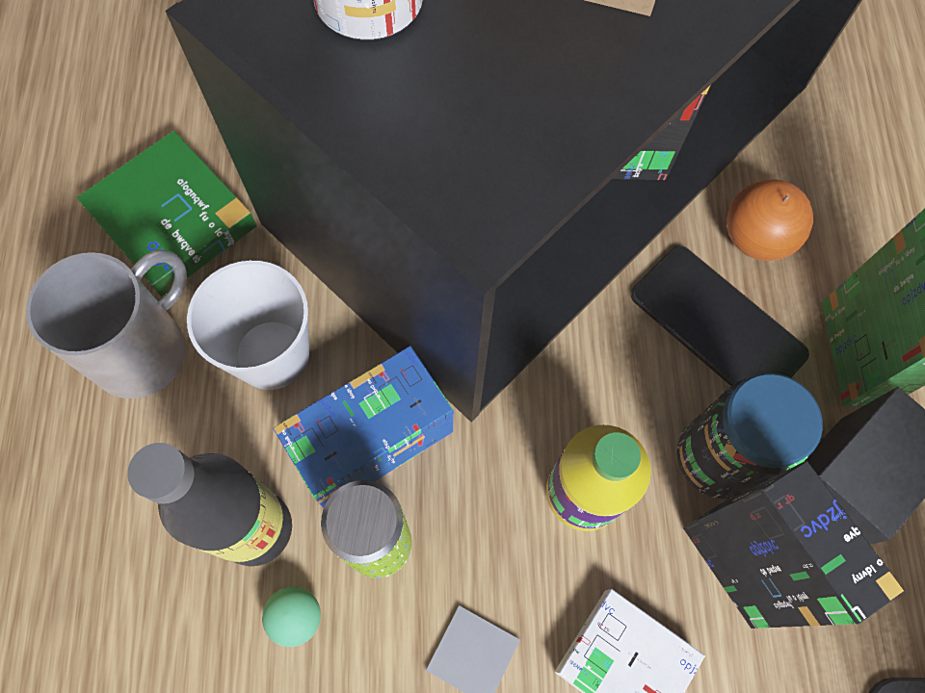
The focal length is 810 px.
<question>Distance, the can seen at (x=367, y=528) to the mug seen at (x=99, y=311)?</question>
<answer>32.8 centimetres.</answer>
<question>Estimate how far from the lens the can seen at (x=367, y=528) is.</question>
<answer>51.6 centimetres.</answer>
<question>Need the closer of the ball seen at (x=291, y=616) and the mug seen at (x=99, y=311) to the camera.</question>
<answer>The ball.</answer>
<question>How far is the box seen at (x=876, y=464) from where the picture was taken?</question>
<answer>57.6 centimetres.</answer>
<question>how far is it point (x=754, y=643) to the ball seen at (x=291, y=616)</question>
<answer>35.2 centimetres.</answer>
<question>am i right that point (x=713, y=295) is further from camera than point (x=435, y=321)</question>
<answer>Yes.</answer>
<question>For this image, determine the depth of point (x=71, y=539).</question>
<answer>64.1 centimetres.</answer>
